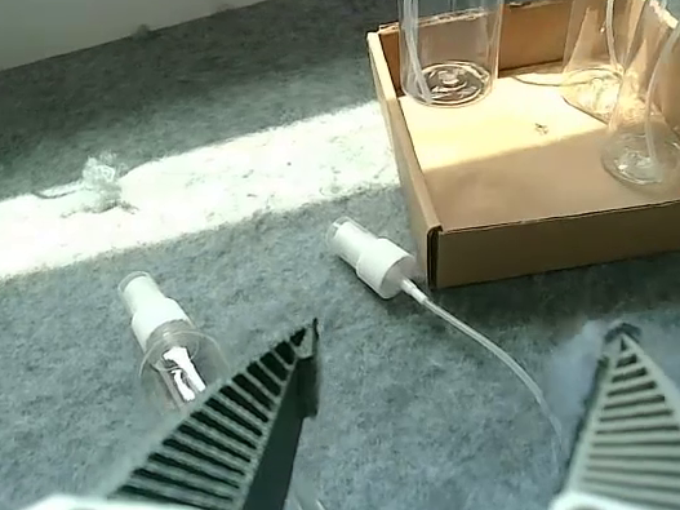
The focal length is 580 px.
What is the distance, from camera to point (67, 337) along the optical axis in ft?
0.901

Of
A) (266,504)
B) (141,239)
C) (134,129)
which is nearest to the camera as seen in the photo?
(266,504)

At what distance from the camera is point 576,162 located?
0.301 meters

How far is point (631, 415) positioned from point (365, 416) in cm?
15.0

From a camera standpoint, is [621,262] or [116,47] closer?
[621,262]

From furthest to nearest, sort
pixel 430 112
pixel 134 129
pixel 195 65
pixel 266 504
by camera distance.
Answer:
pixel 195 65 > pixel 134 129 > pixel 430 112 > pixel 266 504

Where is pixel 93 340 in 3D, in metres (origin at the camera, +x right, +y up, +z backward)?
(-0.115, -0.040, -0.272)

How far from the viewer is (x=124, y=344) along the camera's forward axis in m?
0.268

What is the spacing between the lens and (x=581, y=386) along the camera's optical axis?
0.757 ft

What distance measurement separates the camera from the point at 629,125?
30.4 cm

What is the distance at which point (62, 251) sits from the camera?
30.9 centimetres

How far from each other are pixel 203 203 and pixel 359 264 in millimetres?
107

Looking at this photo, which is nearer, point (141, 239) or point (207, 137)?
point (141, 239)

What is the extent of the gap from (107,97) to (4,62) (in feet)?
0.349

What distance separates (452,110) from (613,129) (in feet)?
0.280

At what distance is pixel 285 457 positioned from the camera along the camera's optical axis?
111 millimetres

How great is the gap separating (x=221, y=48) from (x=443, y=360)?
28.1cm

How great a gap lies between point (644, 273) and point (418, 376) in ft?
0.363

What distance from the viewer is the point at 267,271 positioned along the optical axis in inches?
11.16

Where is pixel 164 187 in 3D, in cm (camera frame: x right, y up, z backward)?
(-9.9, 3.8, -32.9)

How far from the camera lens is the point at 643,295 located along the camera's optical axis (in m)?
0.252

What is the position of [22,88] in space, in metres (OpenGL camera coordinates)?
(-0.223, 0.117, -0.408)

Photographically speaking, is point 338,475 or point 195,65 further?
point 195,65
